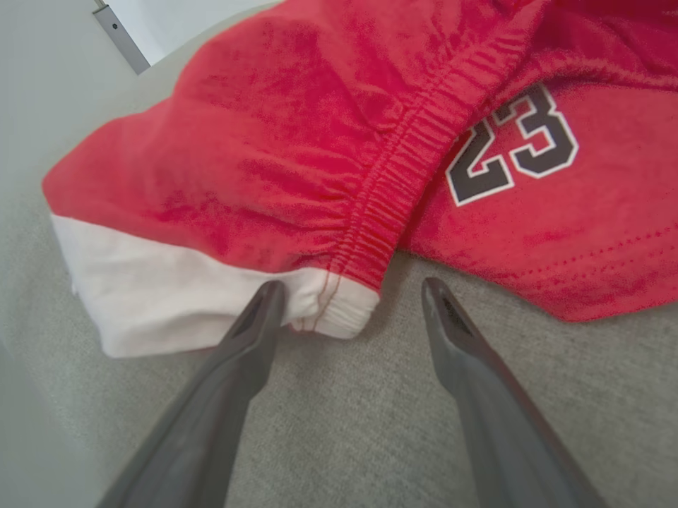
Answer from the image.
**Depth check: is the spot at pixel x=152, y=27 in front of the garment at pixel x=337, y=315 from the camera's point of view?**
No

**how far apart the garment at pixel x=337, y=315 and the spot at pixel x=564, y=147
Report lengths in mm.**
84 millimeters

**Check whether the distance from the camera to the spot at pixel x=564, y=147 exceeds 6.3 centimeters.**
Yes

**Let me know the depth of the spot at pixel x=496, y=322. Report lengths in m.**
0.099 meters

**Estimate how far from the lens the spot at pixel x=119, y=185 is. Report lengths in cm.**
12.3 centimeters

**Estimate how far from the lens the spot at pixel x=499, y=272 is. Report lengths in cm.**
9.7 centimeters

